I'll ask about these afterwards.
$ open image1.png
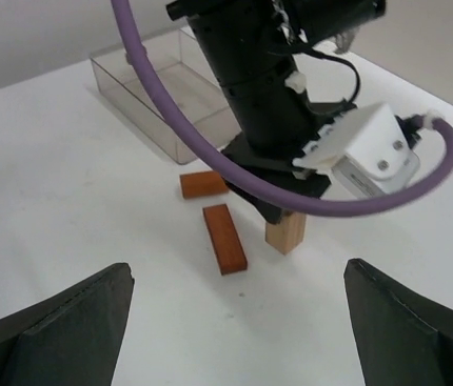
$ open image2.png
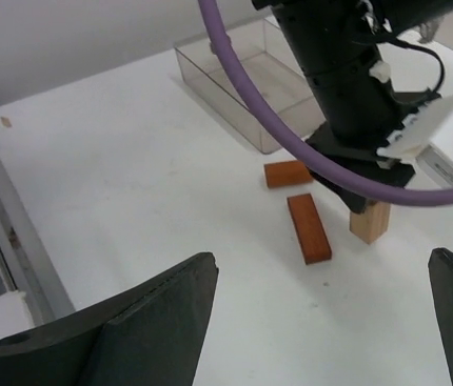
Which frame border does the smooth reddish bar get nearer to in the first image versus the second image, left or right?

Left.

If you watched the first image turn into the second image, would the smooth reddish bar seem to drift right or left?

Right.

